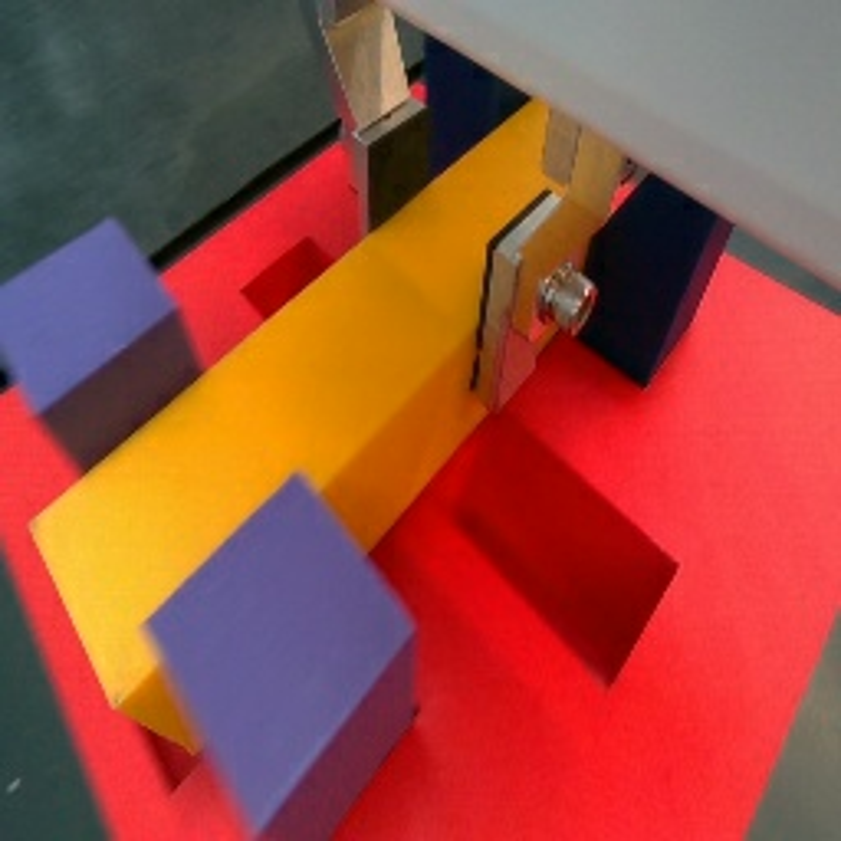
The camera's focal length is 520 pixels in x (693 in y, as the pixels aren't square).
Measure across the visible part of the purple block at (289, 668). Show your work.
True size ≈ 4.7 cm
Edge pixels: (209, 561), (371, 777)
Apparent size = √((371 - 209)² + (777 - 561)²) = 270 px
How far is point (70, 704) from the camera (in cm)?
12.9
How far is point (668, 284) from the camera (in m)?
0.141
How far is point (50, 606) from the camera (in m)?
0.144
